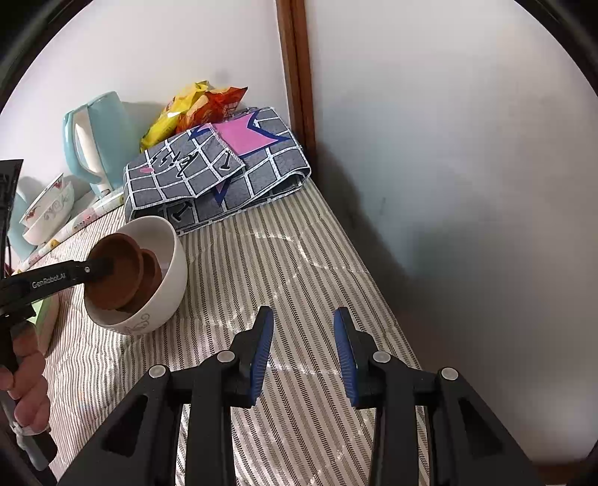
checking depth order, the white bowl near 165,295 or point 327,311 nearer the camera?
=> the white bowl near 165,295
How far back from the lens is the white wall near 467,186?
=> around 18.1cm
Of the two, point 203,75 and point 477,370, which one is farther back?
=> point 203,75
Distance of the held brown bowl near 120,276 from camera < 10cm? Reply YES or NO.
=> NO
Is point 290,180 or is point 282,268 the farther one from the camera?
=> point 290,180
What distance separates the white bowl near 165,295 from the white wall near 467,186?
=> around 29.1cm
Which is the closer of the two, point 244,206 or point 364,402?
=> point 364,402
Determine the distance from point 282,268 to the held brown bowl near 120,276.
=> around 16.3cm
